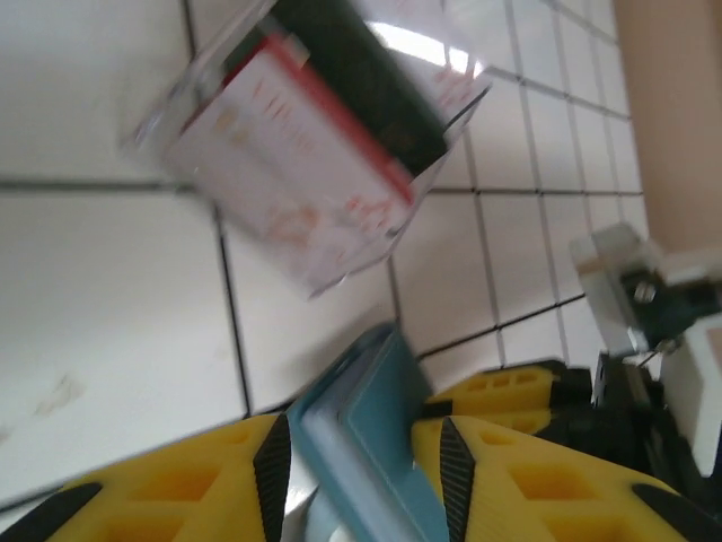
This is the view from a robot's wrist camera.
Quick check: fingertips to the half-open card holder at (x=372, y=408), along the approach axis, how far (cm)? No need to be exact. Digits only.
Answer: 8
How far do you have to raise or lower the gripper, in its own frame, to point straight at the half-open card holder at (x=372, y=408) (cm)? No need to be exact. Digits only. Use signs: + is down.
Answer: 7
